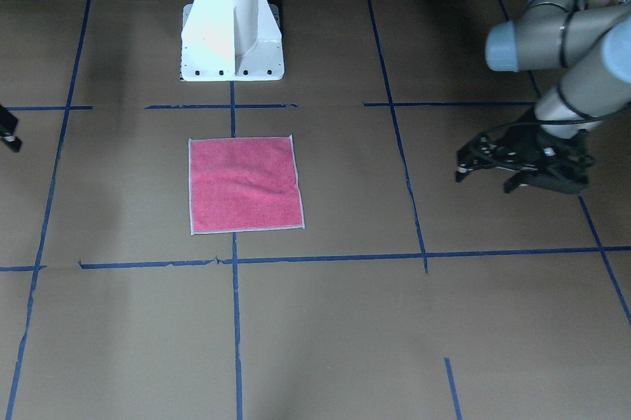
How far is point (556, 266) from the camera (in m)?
0.857
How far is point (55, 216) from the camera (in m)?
0.855
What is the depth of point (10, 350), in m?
0.747
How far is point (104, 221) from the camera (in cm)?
85.8
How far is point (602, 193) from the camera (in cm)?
94.0
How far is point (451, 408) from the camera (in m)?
0.734
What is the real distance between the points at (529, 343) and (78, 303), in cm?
88.5
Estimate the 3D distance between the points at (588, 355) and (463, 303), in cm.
24.9
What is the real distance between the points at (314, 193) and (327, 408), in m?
0.435
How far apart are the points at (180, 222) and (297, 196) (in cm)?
26.2
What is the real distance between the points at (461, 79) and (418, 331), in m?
0.684
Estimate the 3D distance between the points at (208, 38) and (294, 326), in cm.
74.9
